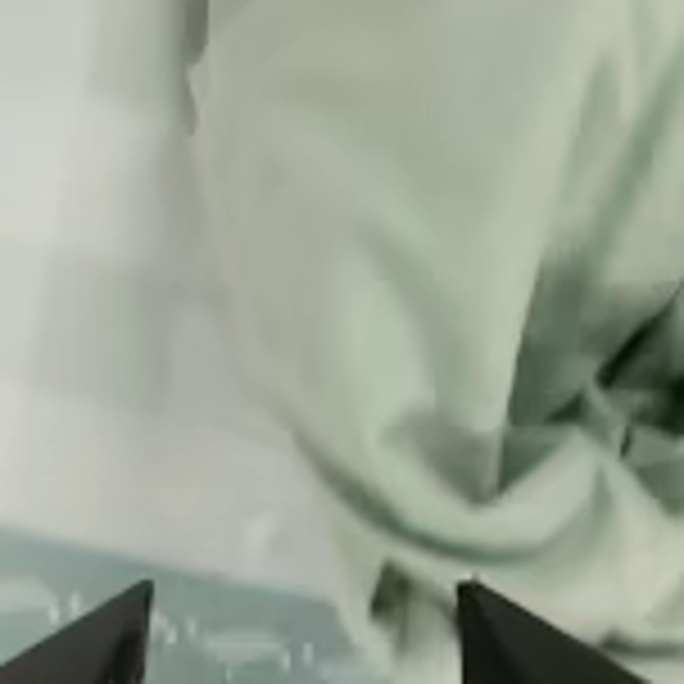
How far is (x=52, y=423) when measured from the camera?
300mm

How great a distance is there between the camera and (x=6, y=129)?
0.294m

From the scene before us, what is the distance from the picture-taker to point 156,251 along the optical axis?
0.988ft

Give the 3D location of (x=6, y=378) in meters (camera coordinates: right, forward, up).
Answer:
(-0.097, 0.298, -0.010)

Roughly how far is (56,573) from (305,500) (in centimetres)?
7.7

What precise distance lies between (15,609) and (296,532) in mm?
87

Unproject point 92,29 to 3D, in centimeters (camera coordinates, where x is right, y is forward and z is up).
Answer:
(-7.0, 29.6, 8.8)

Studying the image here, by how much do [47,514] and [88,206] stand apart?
91mm

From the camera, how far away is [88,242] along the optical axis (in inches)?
11.76

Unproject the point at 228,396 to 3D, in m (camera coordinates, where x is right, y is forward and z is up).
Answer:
(-0.034, 0.306, -0.016)

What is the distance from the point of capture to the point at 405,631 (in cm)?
21.9

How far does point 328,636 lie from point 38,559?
0.090 meters

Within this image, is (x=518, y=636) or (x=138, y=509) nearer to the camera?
(x=518, y=636)

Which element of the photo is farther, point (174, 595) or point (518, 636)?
point (174, 595)

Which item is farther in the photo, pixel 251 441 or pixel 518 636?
pixel 251 441

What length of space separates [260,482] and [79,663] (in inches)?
6.33

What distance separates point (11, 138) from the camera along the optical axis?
0.295m

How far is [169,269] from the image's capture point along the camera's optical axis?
302 millimetres

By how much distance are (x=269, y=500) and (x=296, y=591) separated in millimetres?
29

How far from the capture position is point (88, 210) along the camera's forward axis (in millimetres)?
298

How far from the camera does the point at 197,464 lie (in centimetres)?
30.6
